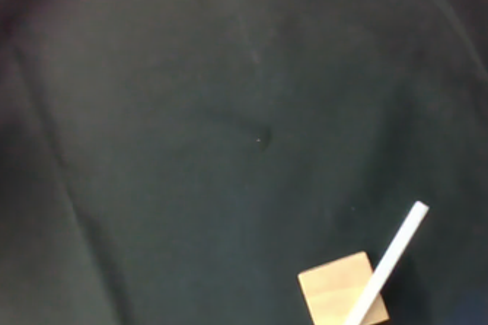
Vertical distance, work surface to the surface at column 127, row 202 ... 0 centimetres
